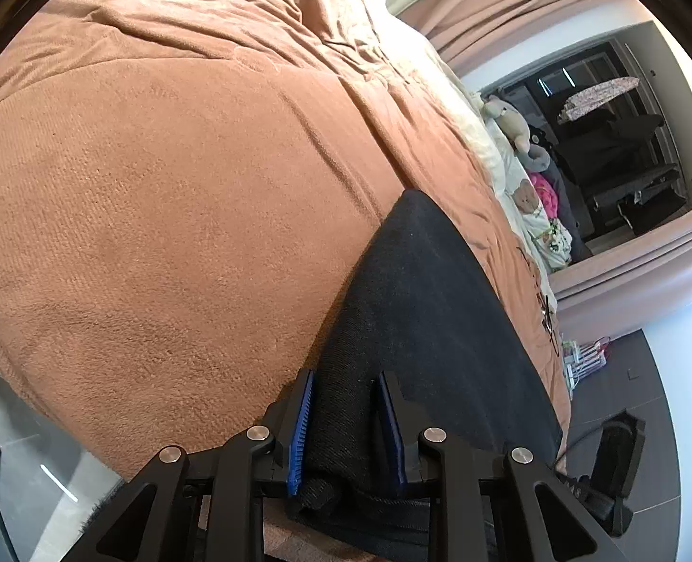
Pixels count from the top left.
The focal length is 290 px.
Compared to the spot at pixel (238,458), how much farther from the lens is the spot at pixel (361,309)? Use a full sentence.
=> Behind the spot at pixel (238,458), at a greater camera distance, sits the spot at pixel (361,309), by 8.9 centimeters.
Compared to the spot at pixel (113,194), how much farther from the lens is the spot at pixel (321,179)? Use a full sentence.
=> Behind the spot at pixel (113,194), at a greater camera distance, sits the spot at pixel (321,179), by 11.8 centimeters.
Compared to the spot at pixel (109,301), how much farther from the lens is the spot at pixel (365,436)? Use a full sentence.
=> Behind the spot at pixel (109,301), at a greater camera distance, sits the spot at pixel (365,436), by 2.6 centimeters.
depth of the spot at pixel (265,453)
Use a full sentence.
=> The spot at pixel (265,453) is at a depth of 7.0 centimeters.
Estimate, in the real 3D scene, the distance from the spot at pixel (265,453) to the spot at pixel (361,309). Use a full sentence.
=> The distance of the spot at pixel (265,453) from the spot at pixel (361,309) is about 9.4 centimeters.
